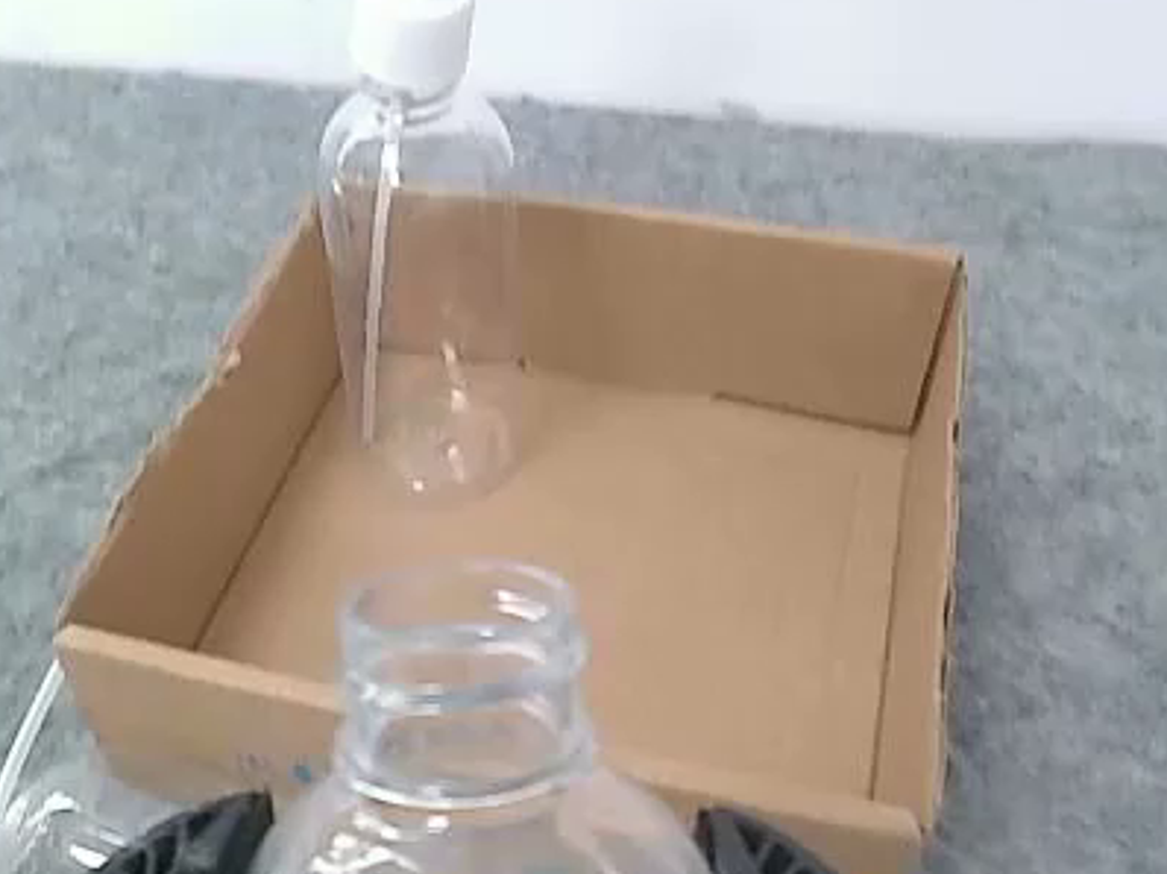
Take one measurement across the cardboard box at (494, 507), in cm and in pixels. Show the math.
Real size ≈ 16.3 cm
Endpoints: (152, 449), (950, 585)
Size in the image = √((950 − 152)² + (585 − 449)²) = 810 px
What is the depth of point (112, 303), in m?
0.392
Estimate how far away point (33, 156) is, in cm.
44.4
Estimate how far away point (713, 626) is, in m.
0.308
